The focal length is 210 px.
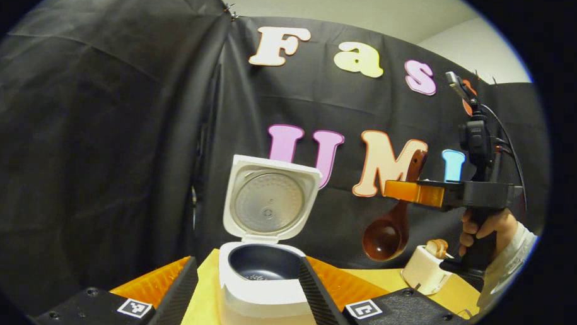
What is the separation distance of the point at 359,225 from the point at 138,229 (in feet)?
2.641

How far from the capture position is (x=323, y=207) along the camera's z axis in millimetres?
791

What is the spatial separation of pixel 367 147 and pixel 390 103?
25.1cm

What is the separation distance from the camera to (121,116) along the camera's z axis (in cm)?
31.7

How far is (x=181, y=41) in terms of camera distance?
18.64 inches

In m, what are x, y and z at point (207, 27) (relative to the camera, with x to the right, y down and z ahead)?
(-0.305, -0.675, 0.635)

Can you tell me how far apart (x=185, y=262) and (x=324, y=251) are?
0.795m

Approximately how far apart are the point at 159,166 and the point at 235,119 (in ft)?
1.320

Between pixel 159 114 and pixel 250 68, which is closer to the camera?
pixel 159 114

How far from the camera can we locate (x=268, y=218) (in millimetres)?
529

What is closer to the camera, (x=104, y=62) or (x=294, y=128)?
(x=104, y=62)

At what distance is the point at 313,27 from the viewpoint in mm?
821

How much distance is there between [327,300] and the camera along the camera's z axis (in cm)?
8.4

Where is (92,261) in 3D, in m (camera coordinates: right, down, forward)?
(-0.408, 0.244, 0.221)

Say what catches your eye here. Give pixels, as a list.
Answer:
- small white chopstick holder (424, 269)
- white rice cooker (260, 303)
- wooden spoon (386, 235)

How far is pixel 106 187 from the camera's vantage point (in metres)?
0.300

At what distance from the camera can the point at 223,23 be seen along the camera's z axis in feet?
2.566

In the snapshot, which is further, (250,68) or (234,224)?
(250,68)
